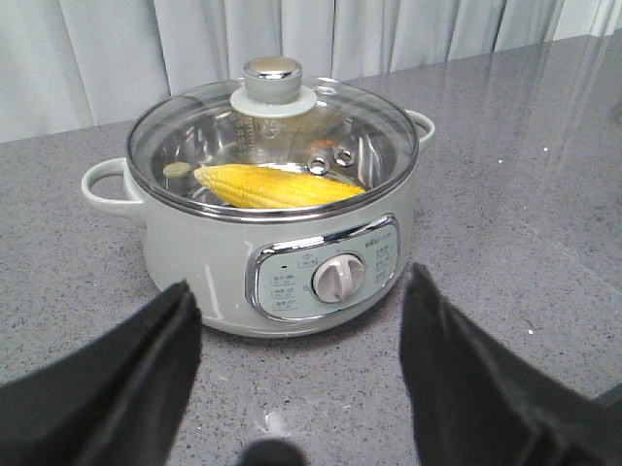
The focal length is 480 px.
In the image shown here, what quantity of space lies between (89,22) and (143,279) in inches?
15.09

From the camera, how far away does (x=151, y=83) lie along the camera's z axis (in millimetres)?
716

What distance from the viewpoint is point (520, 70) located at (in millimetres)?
914

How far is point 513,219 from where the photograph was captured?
52.9cm

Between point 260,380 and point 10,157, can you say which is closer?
point 260,380

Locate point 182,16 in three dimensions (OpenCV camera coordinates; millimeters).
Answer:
(-182, -274, 676)

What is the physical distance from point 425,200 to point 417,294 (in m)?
0.462

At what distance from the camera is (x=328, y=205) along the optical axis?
0.315 metres

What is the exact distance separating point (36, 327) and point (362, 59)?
0.678 meters

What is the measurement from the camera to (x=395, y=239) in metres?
0.355

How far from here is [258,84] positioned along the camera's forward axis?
35.8 cm

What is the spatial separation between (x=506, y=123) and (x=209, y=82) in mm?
464

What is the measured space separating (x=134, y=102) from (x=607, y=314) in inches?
25.78

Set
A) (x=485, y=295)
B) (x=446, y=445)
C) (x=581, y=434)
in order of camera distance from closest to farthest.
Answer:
(x=581, y=434) < (x=446, y=445) < (x=485, y=295)

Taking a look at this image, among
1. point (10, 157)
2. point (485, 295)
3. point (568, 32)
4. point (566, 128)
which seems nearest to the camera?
point (485, 295)

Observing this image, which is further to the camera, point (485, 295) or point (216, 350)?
point (485, 295)

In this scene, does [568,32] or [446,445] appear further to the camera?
[568,32]

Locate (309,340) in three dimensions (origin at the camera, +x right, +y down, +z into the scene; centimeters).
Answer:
(-0.2, 10.7, 39.5)

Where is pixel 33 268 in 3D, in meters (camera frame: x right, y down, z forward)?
(-0.268, 0.055, 0.464)

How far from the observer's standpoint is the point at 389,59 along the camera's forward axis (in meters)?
0.897

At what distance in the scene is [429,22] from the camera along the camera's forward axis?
0.886m

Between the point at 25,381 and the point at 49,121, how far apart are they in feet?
2.329

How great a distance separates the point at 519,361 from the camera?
83mm
